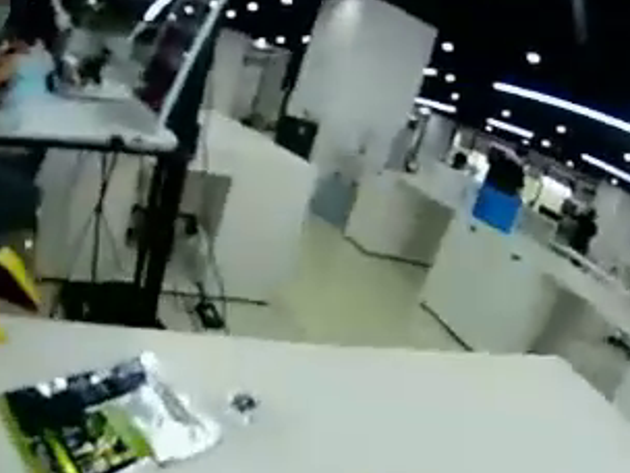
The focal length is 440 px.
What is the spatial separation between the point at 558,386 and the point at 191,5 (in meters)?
0.886

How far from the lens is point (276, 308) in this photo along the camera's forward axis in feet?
7.410

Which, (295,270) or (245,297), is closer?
(245,297)

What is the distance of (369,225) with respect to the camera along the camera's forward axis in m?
3.749

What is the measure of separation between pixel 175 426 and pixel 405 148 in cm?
392.7

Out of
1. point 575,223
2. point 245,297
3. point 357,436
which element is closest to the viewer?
point 357,436

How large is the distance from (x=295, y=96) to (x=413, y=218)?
2166 mm

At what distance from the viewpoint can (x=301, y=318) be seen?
223.8 centimetres

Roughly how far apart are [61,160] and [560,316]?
118.71 inches

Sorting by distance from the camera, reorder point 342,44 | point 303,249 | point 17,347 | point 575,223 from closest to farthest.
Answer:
point 17,347
point 303,249
point 342,44
point 575,223

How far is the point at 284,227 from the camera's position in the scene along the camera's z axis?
2124mm

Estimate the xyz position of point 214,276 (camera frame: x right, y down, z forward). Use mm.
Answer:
(-482, 192, 2043)

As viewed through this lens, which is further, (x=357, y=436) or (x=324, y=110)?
(x=324, y=110)

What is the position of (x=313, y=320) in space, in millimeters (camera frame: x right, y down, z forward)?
(-2, 441, 2269)

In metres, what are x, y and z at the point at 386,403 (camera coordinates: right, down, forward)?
(0.086, 0.187, 0.467)

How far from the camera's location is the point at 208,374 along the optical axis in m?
0.403

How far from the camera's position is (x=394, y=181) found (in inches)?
141.07

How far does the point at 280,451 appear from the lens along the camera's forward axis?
0.339 m

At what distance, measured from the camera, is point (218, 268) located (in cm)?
205.0

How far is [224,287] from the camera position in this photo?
2103 millimetres

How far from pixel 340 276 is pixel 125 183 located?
1.739m

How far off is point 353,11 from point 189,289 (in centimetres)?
363.3

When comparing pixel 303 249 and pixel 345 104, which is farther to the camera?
pixel 345 104
